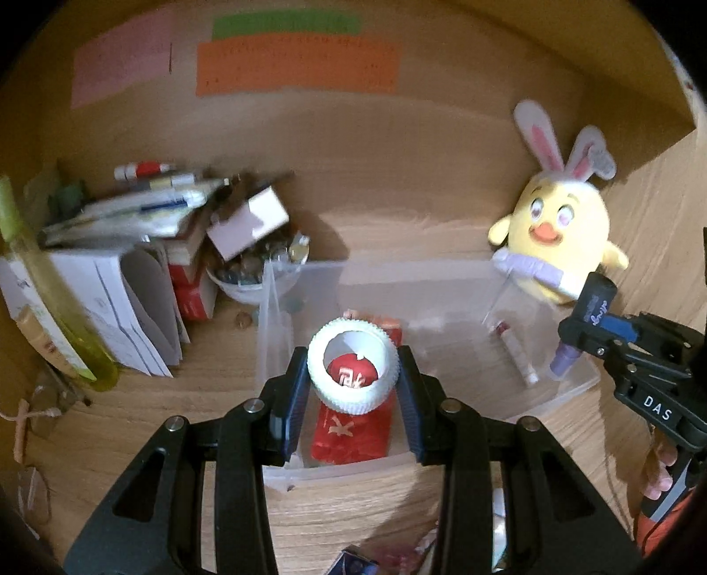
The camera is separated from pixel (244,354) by 9.3 inches.
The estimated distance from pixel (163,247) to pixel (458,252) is 15.3 inches.
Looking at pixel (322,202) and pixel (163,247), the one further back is pixel (322,202).
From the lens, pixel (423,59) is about 8.3 inches away.
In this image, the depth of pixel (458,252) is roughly 15.7 inches.
